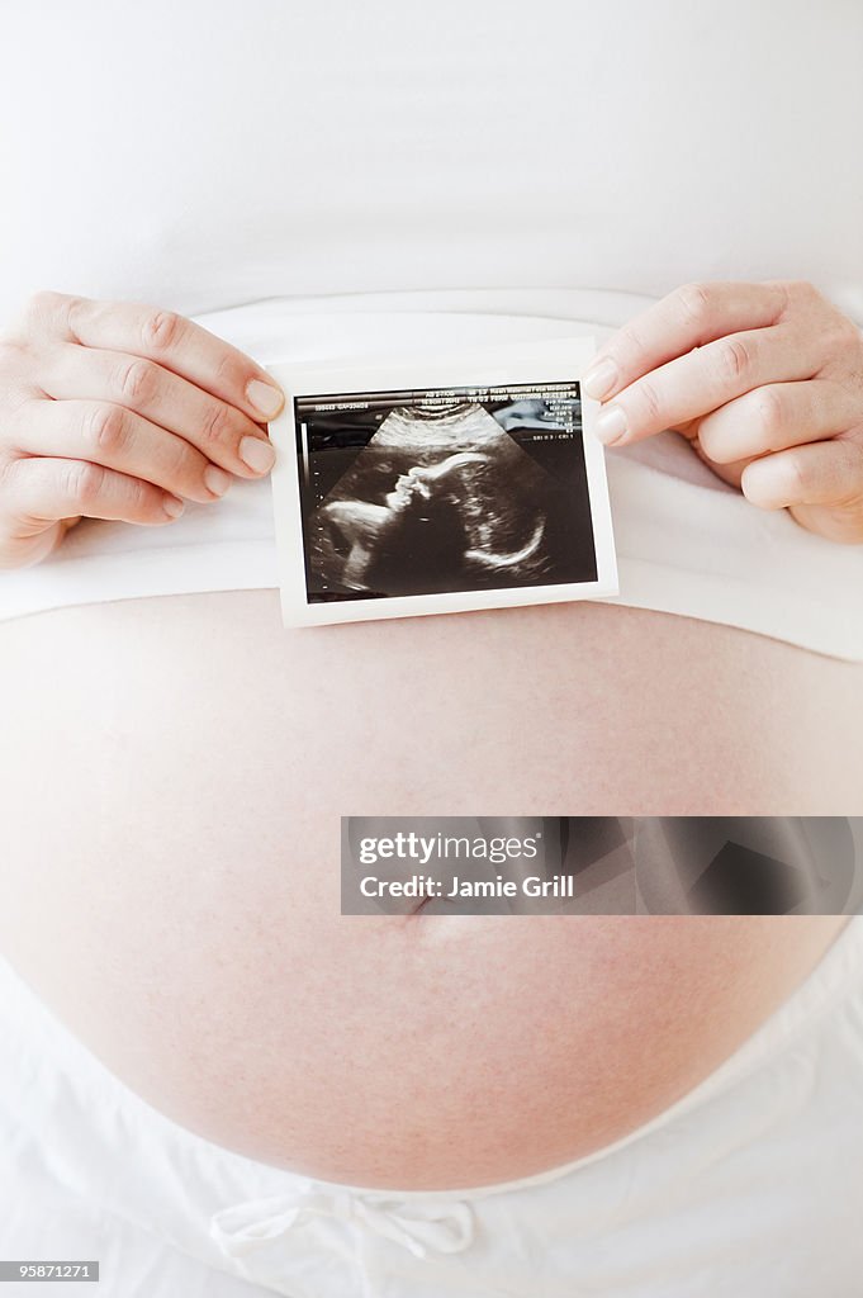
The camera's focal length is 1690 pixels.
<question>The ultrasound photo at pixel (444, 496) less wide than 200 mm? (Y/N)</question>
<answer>Y</answer>
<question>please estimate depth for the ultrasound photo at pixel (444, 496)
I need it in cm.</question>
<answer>Looks like 53.8 cm.</answer>
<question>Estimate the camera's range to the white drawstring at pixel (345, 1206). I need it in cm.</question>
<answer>Its depth is about 61.4 cm.</answer>
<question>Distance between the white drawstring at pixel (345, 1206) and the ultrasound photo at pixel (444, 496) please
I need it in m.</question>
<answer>About 0.265 m.</answer>
